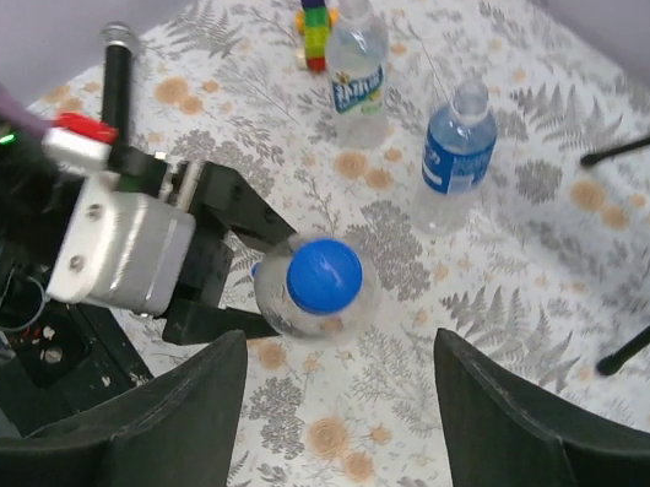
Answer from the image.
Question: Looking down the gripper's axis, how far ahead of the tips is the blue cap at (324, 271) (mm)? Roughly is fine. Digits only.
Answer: 40

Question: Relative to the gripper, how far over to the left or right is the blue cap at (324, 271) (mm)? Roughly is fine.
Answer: 7 to the left

